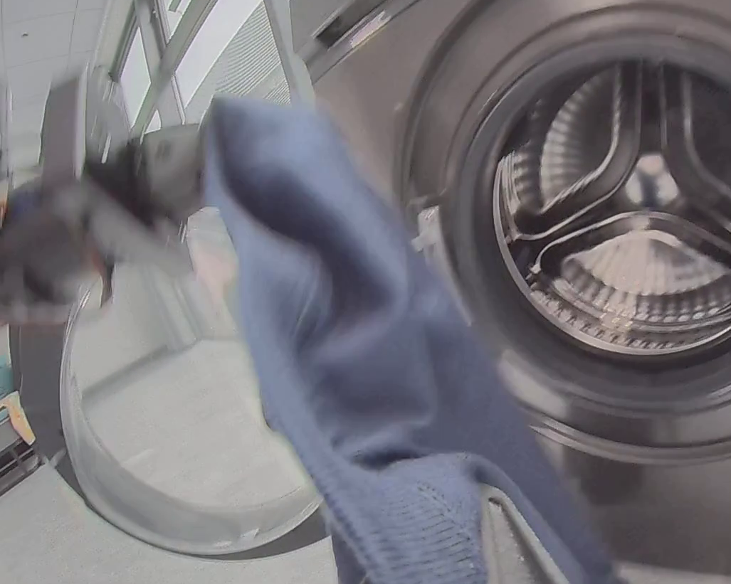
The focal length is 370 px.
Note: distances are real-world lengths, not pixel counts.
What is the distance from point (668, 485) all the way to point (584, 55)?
1.366 ft

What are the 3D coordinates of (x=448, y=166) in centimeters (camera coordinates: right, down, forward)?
(7.5, -12.0, 33.3)

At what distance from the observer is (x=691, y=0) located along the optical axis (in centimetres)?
13.6

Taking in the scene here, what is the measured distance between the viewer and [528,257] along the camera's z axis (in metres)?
0.61

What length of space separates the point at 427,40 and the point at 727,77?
24.2 cm

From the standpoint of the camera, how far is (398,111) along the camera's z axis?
0.34m

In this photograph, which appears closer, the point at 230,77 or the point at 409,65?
the point at 409,65

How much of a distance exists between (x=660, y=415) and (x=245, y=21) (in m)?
2.14

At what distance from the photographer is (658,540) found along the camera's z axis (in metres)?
0.30

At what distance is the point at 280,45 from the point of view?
131.0cm

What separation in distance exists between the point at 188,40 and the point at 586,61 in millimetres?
2660

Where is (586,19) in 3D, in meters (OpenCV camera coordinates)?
(0.146, -0.200, 0.195)

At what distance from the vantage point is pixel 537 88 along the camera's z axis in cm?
24.0

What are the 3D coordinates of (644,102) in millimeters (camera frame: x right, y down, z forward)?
(366, -268, 373)

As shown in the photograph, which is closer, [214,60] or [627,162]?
[627,162]

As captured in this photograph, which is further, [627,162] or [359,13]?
[627,162]

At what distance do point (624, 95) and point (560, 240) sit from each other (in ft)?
0.84

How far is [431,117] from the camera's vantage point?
0.32 m

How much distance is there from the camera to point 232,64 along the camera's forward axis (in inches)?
70.52

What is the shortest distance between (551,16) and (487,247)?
0.737ft

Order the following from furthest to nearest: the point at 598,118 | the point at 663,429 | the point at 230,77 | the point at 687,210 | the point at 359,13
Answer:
the point at 230,77
the point at 598,118
the point at 687,210
the point at 359,13
the point at 663,429

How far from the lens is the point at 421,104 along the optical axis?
1.056 feet

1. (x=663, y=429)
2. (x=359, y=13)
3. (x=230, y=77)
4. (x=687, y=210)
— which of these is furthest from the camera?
(x=230, y=77)
